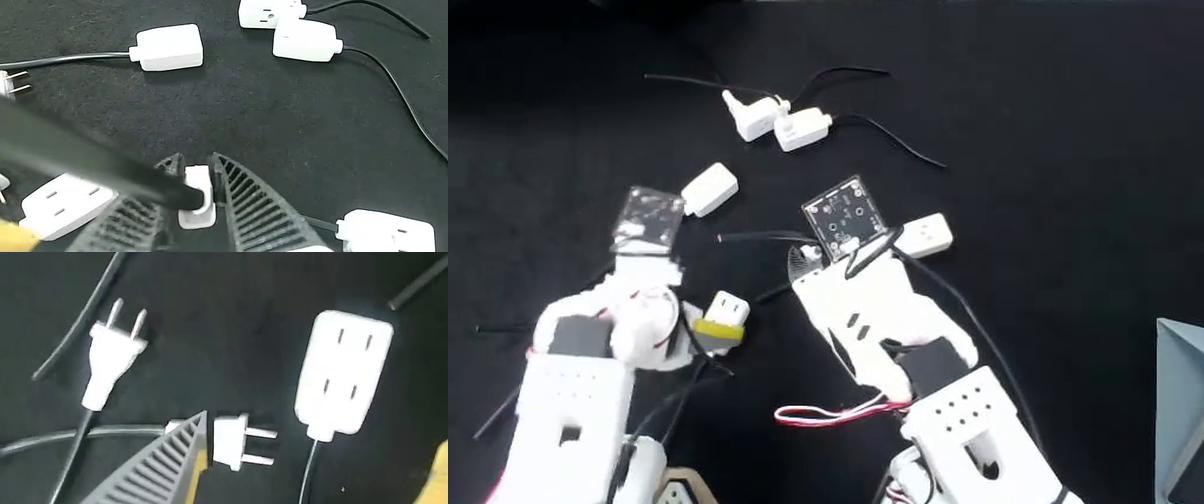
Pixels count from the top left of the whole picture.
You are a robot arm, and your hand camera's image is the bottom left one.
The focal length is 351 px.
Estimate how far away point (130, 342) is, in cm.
15.9
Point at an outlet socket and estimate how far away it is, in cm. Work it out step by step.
Location: (345, 368)
Opposite edges: (322, 441), (357, 316)
Span in pixels = √((357 - 322)² + (441 - 316)²) = 130 px
True span ≈ 5.7 cm
Depth = focal length × true span / span in pixels = 351 × 5.7 / 130 = 15.4 cm
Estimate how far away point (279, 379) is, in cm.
16.7
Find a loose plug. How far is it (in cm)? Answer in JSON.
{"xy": [235, 444], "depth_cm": 16.2}
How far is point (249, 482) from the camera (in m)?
0.170
